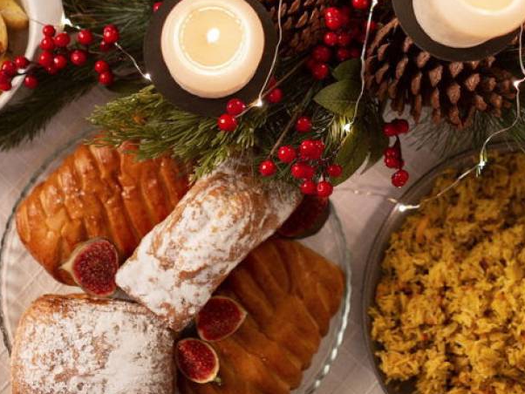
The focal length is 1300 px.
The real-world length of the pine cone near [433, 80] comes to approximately 4.6in.
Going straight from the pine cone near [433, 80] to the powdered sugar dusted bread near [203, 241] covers 9.5in.
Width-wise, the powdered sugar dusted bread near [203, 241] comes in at 2.7in.
